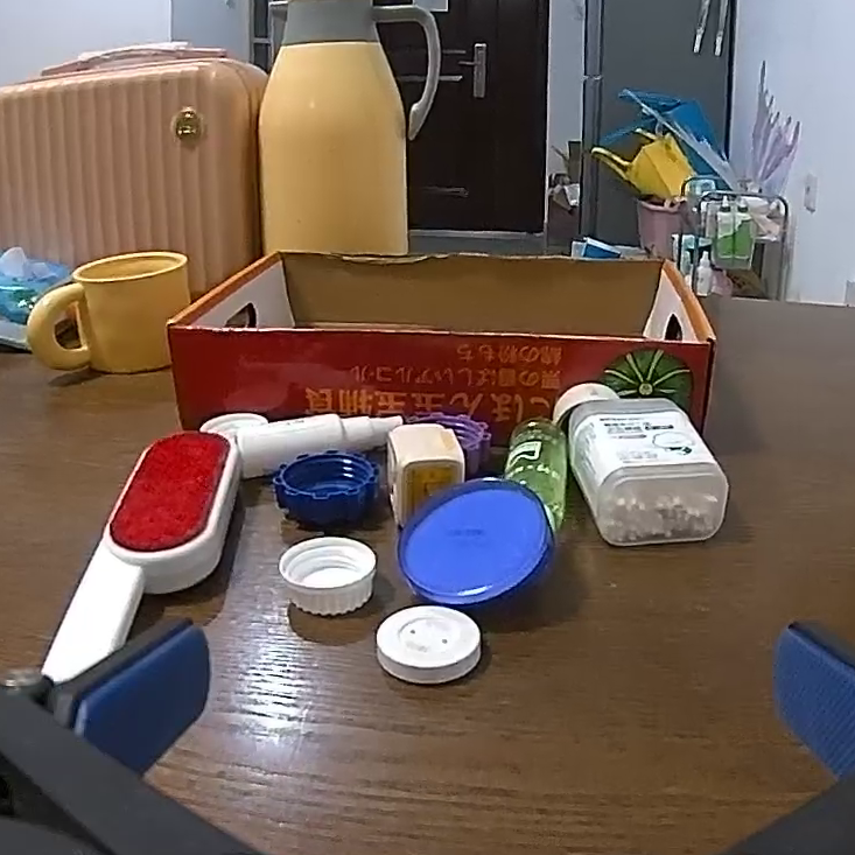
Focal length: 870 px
If you set aside whichever of the yellow mug and the dark blue cap at (476, 540) is farther from the camera, is the yellow mug what remains? No
Assuming the lens faces north, is the small white cap at (430, 646) east or west of the yellow mug? East
Suppose a sheet of paper hides the photo's left half. Would most of the yellow mug be hidden? Yes
If the camera were focused on the dark blue cap at (476, 540), would switching to the yellow mug mean focusing nearer? No
